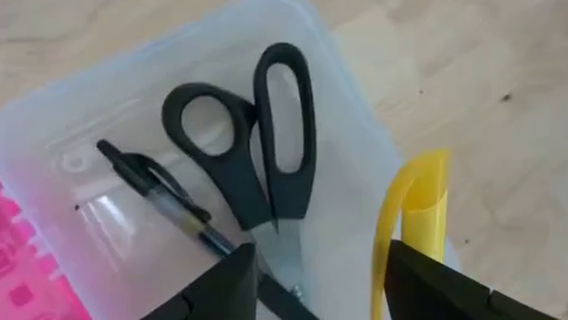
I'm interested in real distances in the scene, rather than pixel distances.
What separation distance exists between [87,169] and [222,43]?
8.0 cm

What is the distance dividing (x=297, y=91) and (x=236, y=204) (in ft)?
0.198

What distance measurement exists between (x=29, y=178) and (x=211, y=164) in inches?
2.83

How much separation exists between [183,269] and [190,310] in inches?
4.15

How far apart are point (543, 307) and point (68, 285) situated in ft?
0.790

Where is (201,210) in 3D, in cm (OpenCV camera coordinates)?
(-3.6, 2.2, 16.9)

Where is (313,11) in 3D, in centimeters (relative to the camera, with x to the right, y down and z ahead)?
(1.4, -7.1, 19.3)

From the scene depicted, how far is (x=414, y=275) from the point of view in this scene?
85 millimetres

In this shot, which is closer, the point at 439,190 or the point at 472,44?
the point at 439,190

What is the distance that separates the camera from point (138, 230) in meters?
0.163

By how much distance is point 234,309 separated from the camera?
7.4cm

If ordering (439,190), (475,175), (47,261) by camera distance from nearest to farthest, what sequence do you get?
(439,190), (47,261), (475,175)

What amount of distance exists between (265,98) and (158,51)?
0.169 feet

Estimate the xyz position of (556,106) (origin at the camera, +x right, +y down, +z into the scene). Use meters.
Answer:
(0.157, -0.031, 0.227)

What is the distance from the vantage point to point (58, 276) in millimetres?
155

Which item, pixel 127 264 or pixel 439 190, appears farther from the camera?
pixel 127 264

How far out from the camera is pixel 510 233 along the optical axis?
0.691 ft

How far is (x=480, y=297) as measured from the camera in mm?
71

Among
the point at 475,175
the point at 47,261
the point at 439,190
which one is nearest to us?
the point at 439,190

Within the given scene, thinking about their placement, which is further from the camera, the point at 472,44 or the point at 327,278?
the point at 472,44

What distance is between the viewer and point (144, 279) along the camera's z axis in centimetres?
16.1

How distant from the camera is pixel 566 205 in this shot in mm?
222

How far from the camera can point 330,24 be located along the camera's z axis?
0.640 ft
